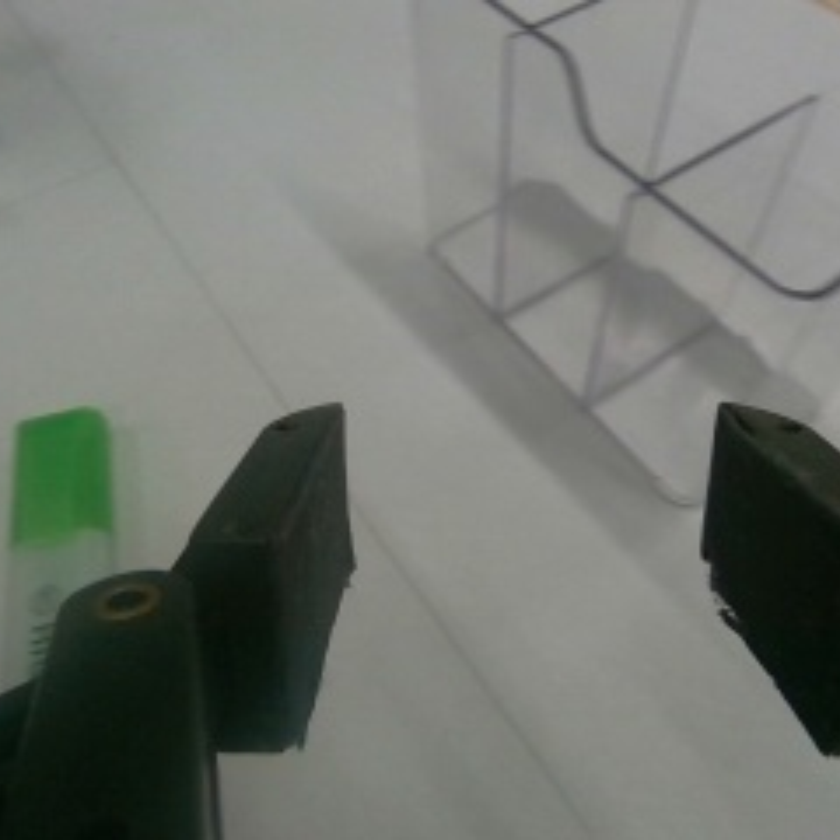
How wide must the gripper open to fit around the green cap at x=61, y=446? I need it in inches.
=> 0.9in, roughly.
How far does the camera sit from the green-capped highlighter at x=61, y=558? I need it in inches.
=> Maybe 7.3in.
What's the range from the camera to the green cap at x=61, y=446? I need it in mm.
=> Roughly 203mm from the viewpoint.
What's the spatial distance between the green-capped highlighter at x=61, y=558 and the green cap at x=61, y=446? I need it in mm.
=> approx 33mm
